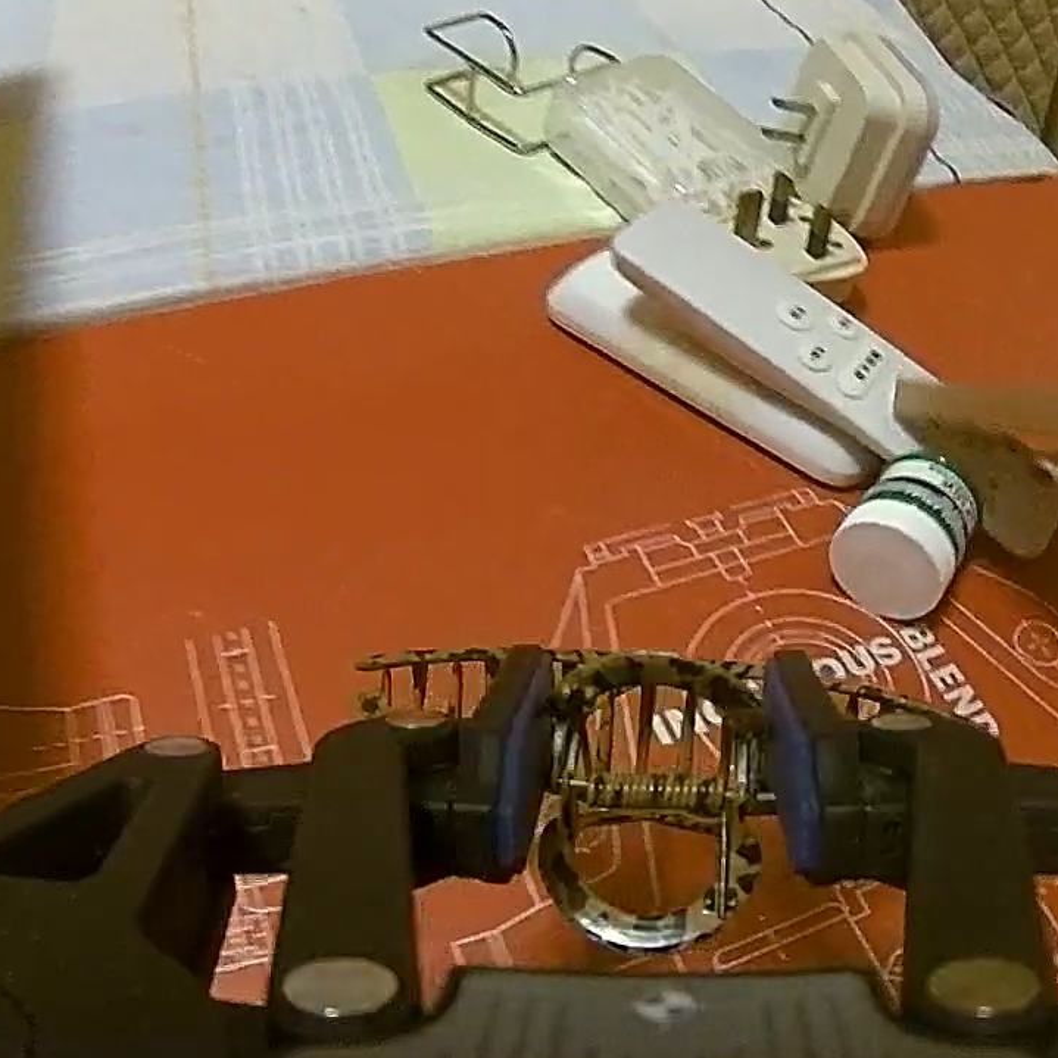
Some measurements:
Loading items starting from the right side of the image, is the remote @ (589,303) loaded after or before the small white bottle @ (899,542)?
After

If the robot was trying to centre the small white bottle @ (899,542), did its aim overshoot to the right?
No

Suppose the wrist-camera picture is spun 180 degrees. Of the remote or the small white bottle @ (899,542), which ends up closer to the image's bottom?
The remote

